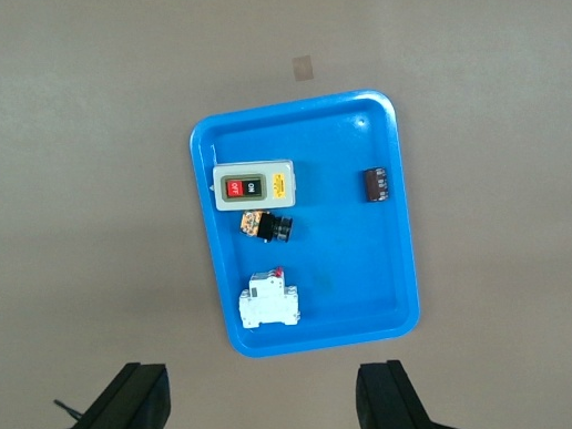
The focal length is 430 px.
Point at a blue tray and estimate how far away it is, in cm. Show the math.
Pixel: (347, 254)
Opposite edges: (287, 103), (328, 346)
Span in pixels = sqrt((328 - 287)^2 + (346 - 103)^2) = 246 px
True span: about 32.9 cm
Distance = focal length * true span / span in pixels = 430 * 32.9 / 246 = 57.5 cm
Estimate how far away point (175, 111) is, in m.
0.57
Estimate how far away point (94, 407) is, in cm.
16.0
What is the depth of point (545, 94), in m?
0.56
